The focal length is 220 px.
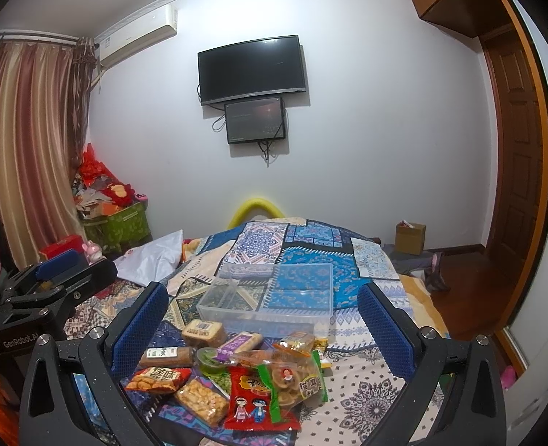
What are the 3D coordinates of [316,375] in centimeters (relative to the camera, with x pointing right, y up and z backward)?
(5.8, -19.6, -23.8)

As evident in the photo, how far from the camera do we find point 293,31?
115.7 centimetres

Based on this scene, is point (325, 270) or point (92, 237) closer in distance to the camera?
point (325, 270)

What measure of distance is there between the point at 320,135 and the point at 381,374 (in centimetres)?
141.7

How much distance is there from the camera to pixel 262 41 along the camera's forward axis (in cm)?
114.4

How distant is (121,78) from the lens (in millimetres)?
1364

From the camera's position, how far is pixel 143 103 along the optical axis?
1.441 meters

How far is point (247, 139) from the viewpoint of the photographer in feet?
4.590

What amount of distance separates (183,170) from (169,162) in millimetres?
154

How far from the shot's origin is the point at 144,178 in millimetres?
1658

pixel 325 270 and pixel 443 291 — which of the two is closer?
pixel 325 270

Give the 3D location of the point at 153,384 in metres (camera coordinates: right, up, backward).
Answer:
(-0.174, -0.240, -0.231)

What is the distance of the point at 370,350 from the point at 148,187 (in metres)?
1.909

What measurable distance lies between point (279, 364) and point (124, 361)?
22.6 cm

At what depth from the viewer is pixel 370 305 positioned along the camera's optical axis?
0.095 m

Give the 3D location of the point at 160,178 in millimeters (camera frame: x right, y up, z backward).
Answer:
(-923, 365, -1644)

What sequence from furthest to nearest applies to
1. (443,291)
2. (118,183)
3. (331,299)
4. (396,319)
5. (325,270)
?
(118,183) → (443,291) → (325,270) → (331,299) → (396,319)

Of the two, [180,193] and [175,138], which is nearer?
[175,138]

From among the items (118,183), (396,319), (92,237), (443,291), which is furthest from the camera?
(118,183)

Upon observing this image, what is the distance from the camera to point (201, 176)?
5.260 feet

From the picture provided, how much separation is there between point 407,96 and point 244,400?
70.70 inches

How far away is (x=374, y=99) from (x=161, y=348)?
66.24 inches

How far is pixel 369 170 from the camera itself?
144.2cm
